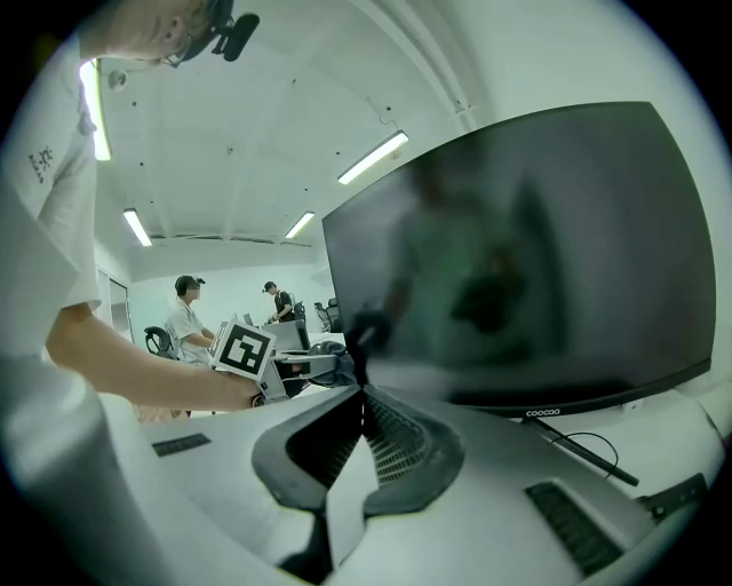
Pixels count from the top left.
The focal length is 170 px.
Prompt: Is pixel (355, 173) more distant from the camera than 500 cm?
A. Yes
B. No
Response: B

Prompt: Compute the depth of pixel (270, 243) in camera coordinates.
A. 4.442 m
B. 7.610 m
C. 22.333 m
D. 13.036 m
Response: A

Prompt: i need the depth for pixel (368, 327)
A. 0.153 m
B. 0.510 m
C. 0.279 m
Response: C

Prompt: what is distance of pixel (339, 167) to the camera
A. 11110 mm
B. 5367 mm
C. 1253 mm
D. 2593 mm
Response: D

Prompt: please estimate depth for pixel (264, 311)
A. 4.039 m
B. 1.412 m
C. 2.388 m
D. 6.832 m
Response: A

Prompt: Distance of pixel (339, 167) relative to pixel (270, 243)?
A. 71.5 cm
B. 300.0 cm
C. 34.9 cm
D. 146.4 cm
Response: B

